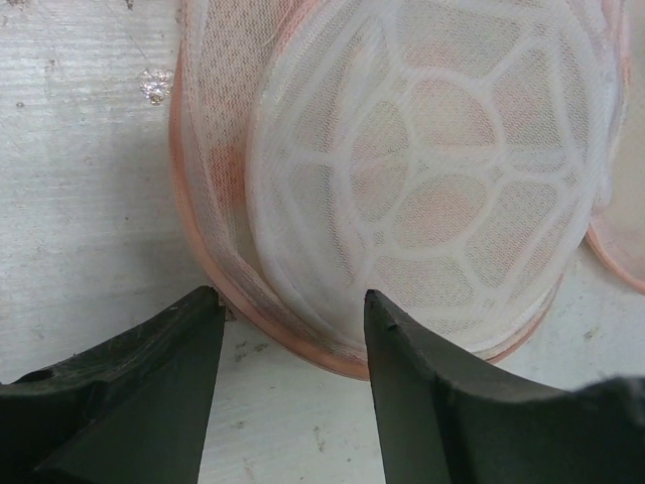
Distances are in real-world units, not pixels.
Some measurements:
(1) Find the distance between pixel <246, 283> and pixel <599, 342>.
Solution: 20.8 centimeters
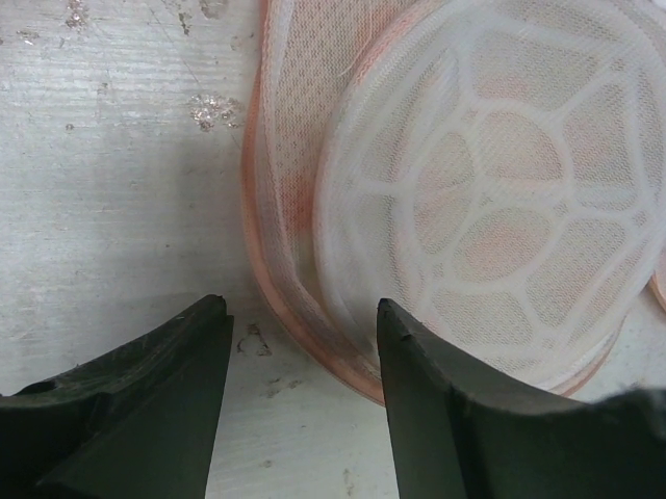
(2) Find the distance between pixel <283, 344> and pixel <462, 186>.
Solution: 9.1 centimeters
